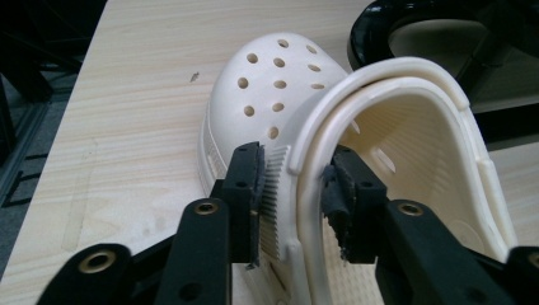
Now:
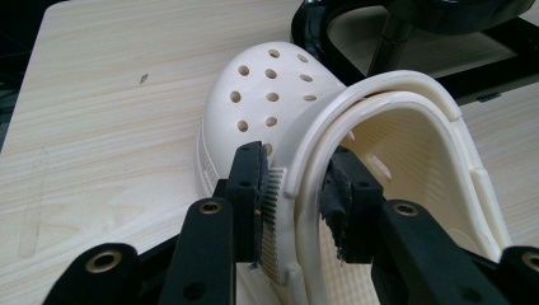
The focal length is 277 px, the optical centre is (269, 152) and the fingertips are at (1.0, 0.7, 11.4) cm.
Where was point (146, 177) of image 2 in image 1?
[191, 181]
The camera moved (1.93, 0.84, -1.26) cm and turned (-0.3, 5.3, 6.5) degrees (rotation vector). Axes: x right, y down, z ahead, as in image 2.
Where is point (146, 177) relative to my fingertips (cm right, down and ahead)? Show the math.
Match in image 1: (191, 181)
Lens distortion: small
With the camera's turn undone = (191, 181) rotated by (0.3, -5.3, -6.5) degrees = (167, 191)
Parallax in x = 167 - 146 = 21 px
Pixels from centre = 167 - 269 = -102 px
Depth = (focal length * move right - pixels from centre * move ahead) / parallax = (277 * 1.93 - (-102) * (-1.26)) / 21 = (534.61 - 128.52) / 21 = 406.09 / 21 = 19.3 cm
Right of the camera = (x - centre x) * depth / focal length = (146 - 269) * 19.3 / 277 = -8.6 cm
Down from the camera = (y - centre y) * depth / focal length = (177 - 152) * 19.3 / 277 = 1.7 cm
From the fingertips = (right, down, depth) - fingertips = (-8.6, 1.7, 19.3) - (1.0, 0.7, 11.4) = (-9.6, 1.0, 7.9) cm
Between the fingers? no
